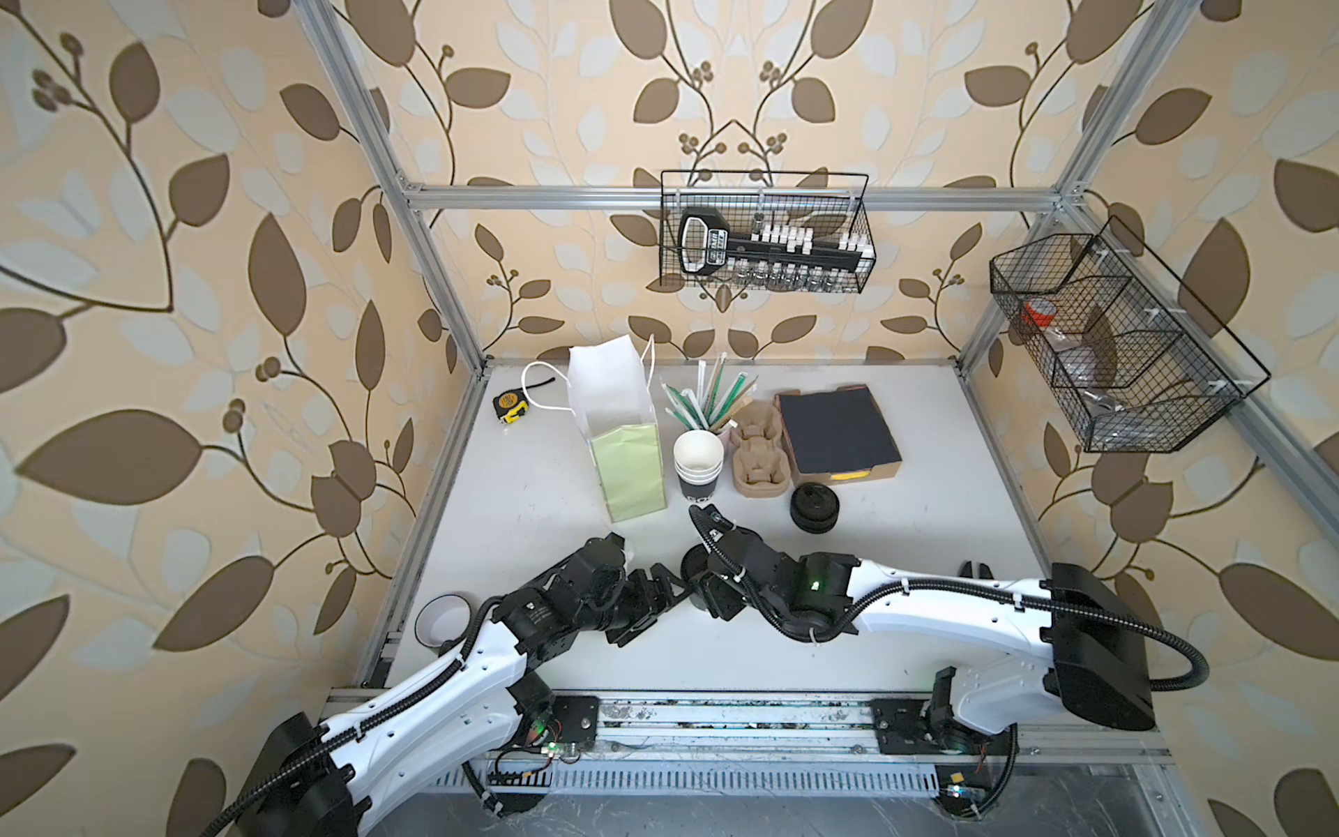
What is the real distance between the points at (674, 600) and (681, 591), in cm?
5.1
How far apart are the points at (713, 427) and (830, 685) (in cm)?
46.7
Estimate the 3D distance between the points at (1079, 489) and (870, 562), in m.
0.63
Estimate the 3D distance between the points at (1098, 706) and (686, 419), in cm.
63.0
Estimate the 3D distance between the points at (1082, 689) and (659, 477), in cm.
61.8
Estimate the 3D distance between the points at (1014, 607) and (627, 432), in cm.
52.5
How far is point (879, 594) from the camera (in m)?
0.51
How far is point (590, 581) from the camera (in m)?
0.62
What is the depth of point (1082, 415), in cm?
65.5
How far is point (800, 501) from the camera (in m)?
0.96
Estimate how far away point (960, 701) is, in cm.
61.8
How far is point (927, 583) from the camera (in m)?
0.49
